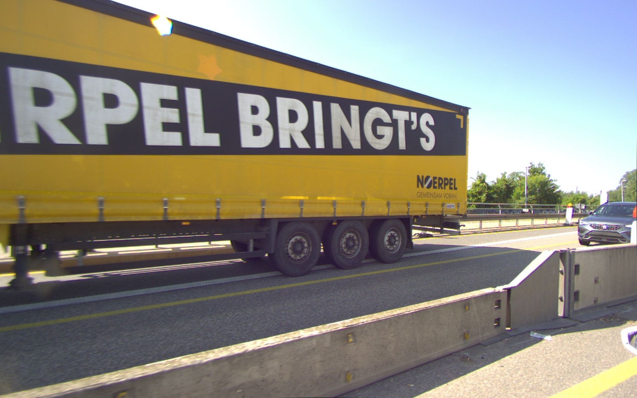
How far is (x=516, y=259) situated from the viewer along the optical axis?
8306 millimetres

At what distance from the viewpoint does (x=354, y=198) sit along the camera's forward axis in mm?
6954

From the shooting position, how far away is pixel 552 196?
1338 inches

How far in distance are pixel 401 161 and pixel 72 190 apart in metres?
6.32

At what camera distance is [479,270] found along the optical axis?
7.00 m

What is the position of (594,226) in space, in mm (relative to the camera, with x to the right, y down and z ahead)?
(9985, 883, 11938)

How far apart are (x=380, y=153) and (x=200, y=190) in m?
4.07

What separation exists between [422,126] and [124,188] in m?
6.68

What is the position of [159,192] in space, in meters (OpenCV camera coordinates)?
(-2.37, -0.12, 4.78)

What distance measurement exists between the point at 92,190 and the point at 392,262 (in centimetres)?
594

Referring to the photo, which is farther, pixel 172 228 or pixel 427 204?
pixel 427 204

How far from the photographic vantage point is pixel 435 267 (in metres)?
7.07

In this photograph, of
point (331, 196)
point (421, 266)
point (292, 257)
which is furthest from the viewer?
point (292, 257)

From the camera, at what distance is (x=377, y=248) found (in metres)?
7.60

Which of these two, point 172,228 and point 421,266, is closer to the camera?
point 172,228

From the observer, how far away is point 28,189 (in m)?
3.94

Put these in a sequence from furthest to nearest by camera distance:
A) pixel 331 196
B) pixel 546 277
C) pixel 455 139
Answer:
pixel 455 139
pixel 331 196
pixel 546 277

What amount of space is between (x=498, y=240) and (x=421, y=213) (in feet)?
18.0

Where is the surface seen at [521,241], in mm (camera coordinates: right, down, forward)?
(7253, 1396, 11810)

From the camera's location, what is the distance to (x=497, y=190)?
27.8 metres

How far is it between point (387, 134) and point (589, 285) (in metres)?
4.48

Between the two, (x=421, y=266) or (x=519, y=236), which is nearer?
(x=421, y=266)

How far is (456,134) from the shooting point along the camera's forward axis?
360 inches
